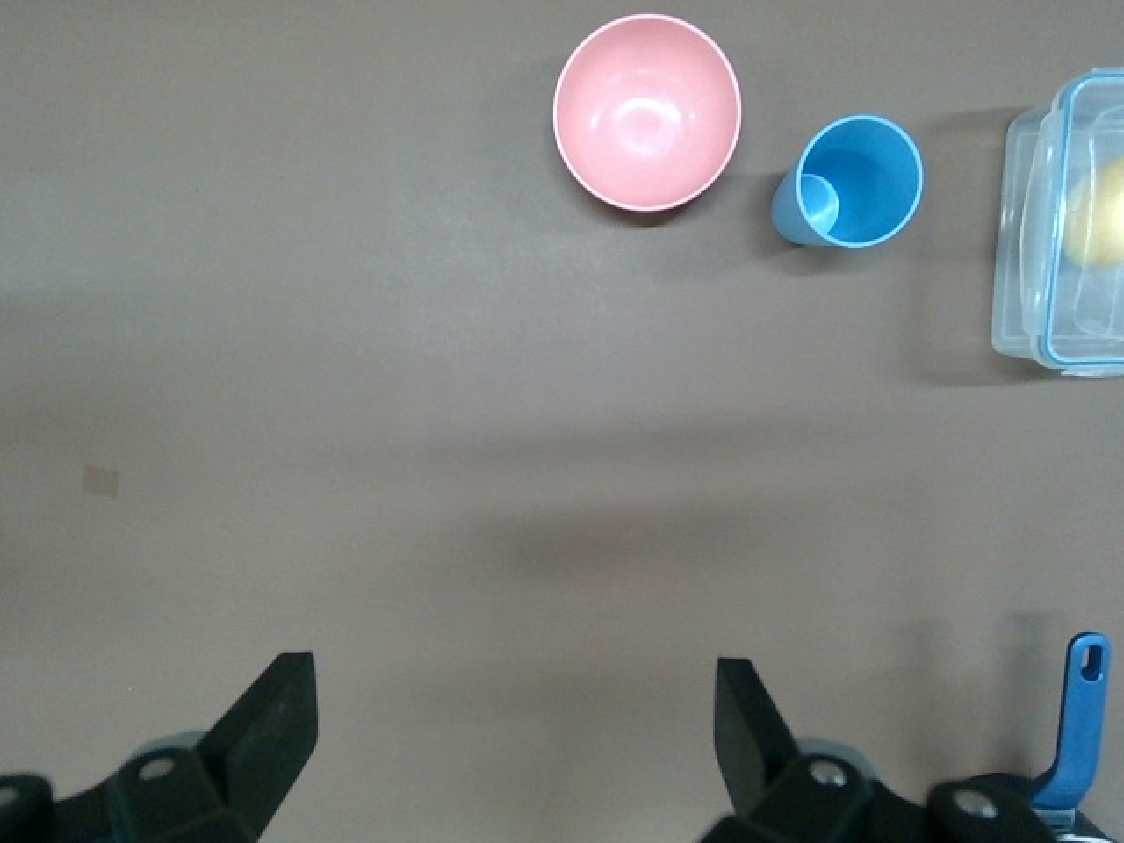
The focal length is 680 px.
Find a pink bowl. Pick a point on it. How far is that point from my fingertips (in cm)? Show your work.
Where the fingertips would meet: pixel (521, 671), depth ~ 16.4 cm
Pink bowl: pixel (645, 95), depth ~ 52.1 cm
Ahead = object depth - fingertip depth = 52.1 - 16.4 = 35.7 cm
Right of the fingertips ~ 7.2 cm
Down from the fingertips ~ -31.3 cm
Distance = sqrt(ahead**2 + right**2 + down**2) = sqrt(35.7**2 + 7.2**2 + (-31.3)**2) = 48.0 cm
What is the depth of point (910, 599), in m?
0.59
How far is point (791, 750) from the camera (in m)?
0.12
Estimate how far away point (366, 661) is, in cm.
60.5
